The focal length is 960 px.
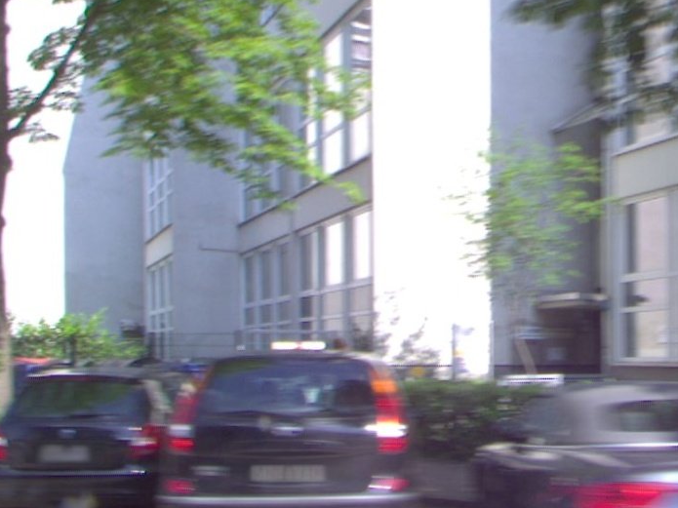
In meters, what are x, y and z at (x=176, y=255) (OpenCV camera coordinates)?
(-4.23, 0.11, 27.76)

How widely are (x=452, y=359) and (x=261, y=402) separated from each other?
6728 mm

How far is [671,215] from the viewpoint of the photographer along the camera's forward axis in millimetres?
15683

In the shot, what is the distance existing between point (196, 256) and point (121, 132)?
53.3 ft

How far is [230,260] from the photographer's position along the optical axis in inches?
1108

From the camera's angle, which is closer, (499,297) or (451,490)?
(451,490)

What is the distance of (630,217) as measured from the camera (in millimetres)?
17281

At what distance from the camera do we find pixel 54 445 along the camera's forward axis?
9261 millimetres

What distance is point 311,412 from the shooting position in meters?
7.26

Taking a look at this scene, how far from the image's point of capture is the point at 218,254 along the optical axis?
92.0ft

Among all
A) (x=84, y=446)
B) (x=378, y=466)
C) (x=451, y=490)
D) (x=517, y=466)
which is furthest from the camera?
(x=451, y=490)

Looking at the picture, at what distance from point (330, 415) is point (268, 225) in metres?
18.2

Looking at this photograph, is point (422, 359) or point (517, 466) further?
point (422, 359)

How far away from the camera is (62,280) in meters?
33.8

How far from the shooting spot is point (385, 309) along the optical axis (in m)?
17.7

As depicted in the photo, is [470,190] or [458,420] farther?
[470,190]

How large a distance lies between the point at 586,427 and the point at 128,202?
99.9 ft

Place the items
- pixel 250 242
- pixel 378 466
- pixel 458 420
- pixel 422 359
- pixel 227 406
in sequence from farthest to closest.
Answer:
1. pixel 250 242
2. pixel 422 359
3. pixel 458 420
4. pixel 227 406
5. pixel 378 466

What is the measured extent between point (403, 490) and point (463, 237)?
9.77m

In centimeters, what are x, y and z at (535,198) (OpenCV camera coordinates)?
(323, -93, 1580)

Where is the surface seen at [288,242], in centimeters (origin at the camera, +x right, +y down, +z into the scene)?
(-112, -25, 2391)

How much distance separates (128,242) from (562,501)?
3067 centimetres

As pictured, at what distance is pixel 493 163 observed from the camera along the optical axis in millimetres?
15328
